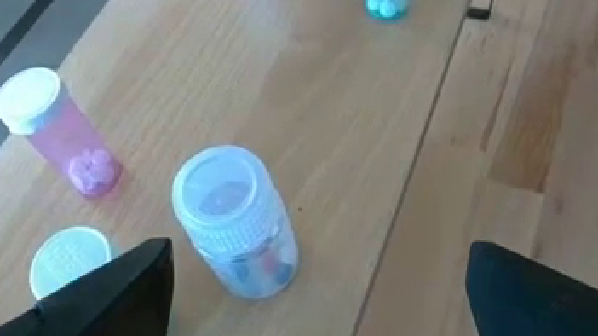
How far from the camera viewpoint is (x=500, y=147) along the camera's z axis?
15.75 inches

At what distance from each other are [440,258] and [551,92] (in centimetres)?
15.9

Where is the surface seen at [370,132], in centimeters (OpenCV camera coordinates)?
(3.1, -1.6, 24.6)

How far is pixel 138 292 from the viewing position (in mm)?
83

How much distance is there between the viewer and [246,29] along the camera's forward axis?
0.945 ft

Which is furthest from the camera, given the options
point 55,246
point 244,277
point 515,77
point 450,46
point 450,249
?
point 515,77

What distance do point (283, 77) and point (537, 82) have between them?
0.805ft

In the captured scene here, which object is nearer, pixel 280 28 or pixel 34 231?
pixel 34 231

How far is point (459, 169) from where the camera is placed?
396 millimetres

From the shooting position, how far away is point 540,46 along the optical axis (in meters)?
0.44

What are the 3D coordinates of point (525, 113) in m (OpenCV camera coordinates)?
(0.167, -0.040, 0.411)

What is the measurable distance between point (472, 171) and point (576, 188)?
2.67 inches

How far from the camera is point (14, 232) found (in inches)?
9.56

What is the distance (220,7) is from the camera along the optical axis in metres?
0.30

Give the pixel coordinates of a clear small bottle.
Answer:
(230, 220)

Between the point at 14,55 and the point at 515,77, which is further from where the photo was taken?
the point at 14,55

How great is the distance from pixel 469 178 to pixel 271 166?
0.20m

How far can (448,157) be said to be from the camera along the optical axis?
1.319ft
